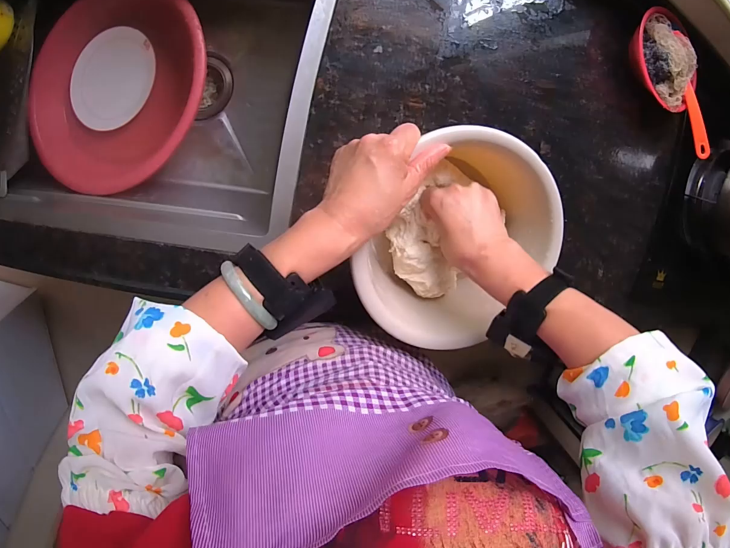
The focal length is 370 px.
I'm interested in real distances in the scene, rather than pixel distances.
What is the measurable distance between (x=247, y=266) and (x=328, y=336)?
0.160m

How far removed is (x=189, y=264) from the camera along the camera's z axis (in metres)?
0.415

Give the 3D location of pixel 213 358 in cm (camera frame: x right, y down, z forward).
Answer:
(-10.7, 6.0, 24.2)

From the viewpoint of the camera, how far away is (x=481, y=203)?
352 millimetres

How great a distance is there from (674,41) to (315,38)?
0.507 meters

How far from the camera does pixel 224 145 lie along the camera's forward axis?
1.819 ft

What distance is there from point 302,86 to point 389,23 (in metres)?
0.123

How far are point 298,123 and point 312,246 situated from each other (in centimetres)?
17.9

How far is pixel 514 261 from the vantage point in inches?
12.57

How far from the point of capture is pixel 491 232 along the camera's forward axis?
1.115ft

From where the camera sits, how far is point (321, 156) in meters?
0.395

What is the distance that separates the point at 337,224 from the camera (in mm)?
286

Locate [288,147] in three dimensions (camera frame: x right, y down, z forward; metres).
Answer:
(-0.086, -0.138, 0.387)

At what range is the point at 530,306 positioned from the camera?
0.968ft

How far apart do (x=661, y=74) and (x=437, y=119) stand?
0.358 meters

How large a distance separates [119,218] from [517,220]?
49.9 centimetres

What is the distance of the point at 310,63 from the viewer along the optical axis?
354 millimetres

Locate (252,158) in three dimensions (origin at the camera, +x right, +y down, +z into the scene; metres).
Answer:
(-0.189, -0.188, 0.576)
